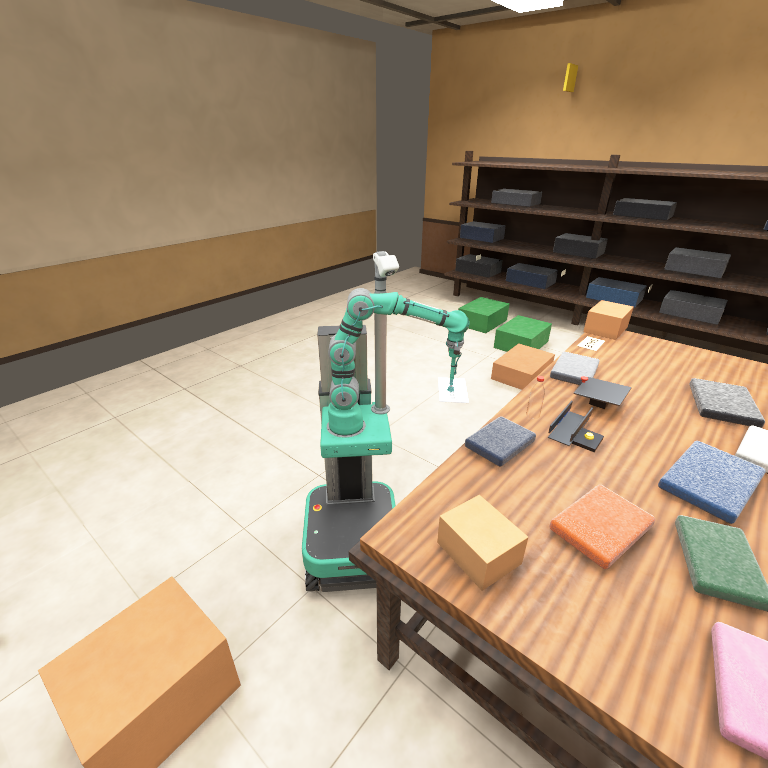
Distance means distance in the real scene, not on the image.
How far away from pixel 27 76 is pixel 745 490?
596.0 centimetres

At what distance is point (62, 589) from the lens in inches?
86.94

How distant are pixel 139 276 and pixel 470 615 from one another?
17.418 ft

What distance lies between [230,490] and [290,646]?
1150 mm

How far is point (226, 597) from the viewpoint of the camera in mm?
2172

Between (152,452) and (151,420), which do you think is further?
(151,420)

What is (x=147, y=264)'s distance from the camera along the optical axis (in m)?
5.108

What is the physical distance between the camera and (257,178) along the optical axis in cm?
585.1

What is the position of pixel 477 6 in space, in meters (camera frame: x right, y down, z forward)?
(1.008, -4.071, 4.652)

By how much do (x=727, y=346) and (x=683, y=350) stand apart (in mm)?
2686

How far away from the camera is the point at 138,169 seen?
186.59 inches

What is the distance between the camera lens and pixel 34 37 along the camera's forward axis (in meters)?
3.802

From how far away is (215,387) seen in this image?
397.3 cm

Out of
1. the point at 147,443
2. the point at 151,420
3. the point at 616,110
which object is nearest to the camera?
the point at 147,443

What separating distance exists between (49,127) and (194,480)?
3781 mm

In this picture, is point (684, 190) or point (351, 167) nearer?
point (684, 190)

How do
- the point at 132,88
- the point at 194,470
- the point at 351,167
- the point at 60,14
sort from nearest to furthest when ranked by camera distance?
the point at 194,470, the point at 60,14, the point at 132,88, the point at 351,167

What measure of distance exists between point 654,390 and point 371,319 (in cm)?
358.2

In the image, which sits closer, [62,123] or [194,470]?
[194,470]

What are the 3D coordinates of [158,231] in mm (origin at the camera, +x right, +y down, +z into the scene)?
(-2667, -1804, 5103)

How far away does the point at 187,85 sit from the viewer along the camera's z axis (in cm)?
484.3

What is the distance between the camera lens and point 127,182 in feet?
15.417

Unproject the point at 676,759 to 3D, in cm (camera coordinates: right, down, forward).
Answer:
(66.1, 84.8, 97.4)
